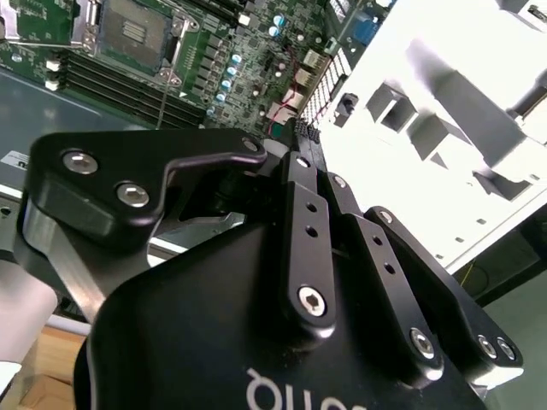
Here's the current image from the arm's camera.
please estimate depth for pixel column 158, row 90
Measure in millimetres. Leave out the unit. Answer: 335
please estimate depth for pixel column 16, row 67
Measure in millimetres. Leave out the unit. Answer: 328
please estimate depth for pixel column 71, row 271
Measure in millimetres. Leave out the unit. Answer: 73
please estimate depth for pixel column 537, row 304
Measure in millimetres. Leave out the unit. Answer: 1616
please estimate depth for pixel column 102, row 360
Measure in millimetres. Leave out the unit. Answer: 54
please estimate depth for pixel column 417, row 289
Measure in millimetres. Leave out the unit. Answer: 111
